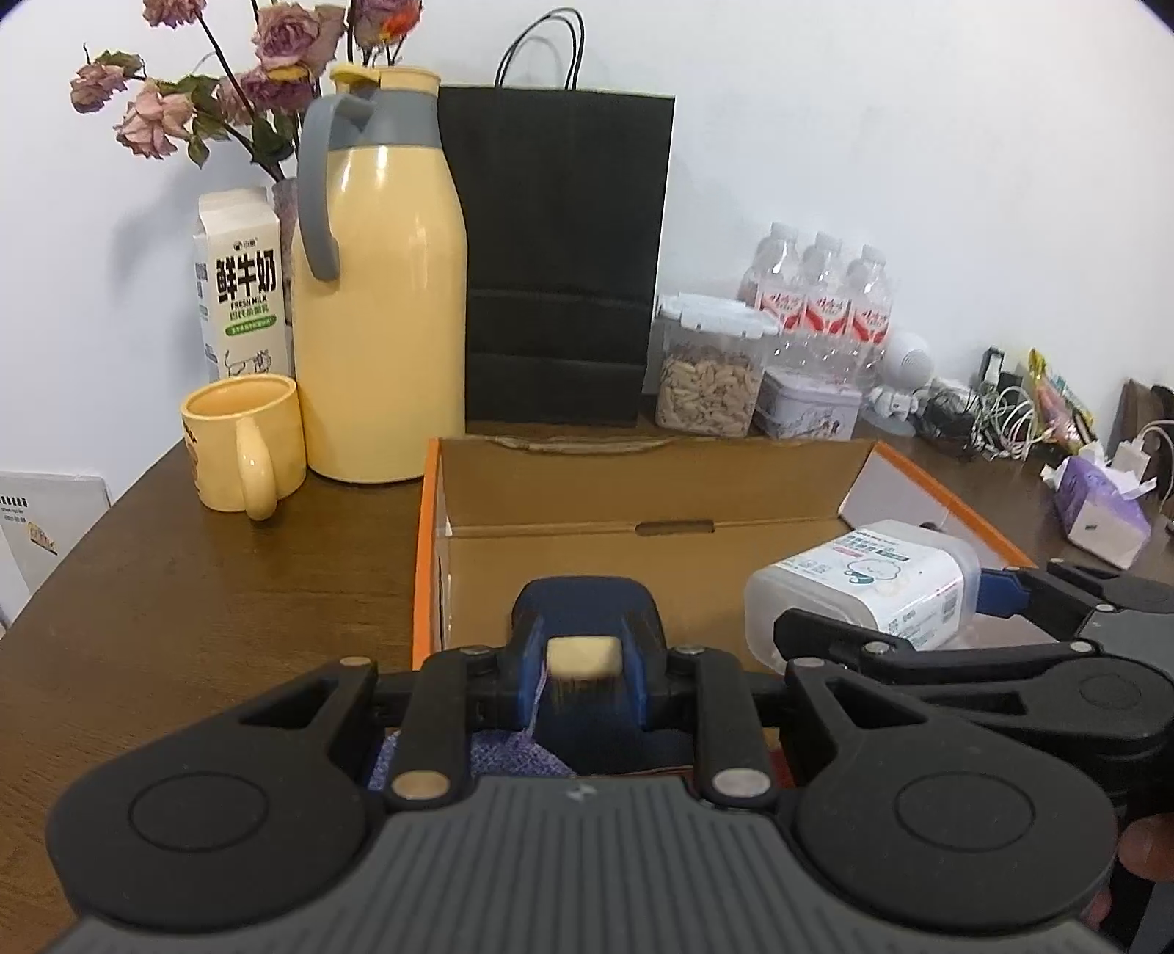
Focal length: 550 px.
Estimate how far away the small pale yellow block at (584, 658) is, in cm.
13.2
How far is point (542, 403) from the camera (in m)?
0.53
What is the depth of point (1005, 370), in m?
0.67
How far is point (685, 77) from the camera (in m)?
0.48
